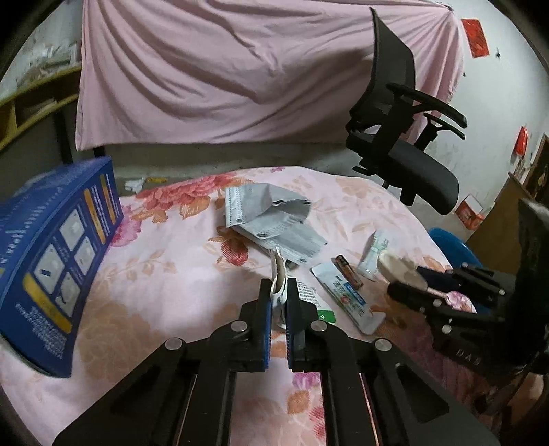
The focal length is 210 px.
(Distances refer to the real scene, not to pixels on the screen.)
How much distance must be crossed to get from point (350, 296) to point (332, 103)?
95.3 cm

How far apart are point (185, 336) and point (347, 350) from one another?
0.328 feet

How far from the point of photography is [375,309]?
0.159 metres

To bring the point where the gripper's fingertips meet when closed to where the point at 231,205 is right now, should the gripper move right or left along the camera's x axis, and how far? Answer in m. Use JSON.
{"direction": "left", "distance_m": 0.039}

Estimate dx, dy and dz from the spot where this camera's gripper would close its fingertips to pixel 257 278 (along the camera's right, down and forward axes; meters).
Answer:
(-0.014, 0.002, 0.033)

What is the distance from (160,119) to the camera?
2.353ft

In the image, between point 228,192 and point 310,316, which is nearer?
point 310,316

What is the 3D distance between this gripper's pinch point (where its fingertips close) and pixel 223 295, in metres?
0.041

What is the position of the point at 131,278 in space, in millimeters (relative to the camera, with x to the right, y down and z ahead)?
(-112, 37, 134)

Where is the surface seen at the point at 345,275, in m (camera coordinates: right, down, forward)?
(0.065, 0.041, 0.187)

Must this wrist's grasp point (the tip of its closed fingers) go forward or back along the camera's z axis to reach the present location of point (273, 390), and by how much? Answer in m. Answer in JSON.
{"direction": "back", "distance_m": 0.033}

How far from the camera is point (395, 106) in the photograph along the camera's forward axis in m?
0.404

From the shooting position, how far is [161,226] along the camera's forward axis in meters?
0.184

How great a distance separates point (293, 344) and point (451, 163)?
6.301ft

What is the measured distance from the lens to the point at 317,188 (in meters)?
0.277

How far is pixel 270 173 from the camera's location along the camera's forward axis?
27.8cm

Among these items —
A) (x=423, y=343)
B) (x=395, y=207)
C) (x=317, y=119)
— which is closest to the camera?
(x=423, y=343)

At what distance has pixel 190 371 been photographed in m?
0.058

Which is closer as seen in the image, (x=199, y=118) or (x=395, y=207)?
(x=395, y=207)

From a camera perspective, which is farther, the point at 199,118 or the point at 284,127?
the point at 284,127

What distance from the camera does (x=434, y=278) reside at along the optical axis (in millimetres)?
148

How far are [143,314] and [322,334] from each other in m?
0.119

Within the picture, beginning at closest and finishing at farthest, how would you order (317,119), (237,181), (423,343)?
(423,343), (237,181), (317,119)

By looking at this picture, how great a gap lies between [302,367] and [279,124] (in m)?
0.977

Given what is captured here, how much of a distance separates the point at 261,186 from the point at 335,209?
0.111 metres

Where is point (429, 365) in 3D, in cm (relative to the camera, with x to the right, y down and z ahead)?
(13.0, 11.3, 11.4)

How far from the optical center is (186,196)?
0.734 ft
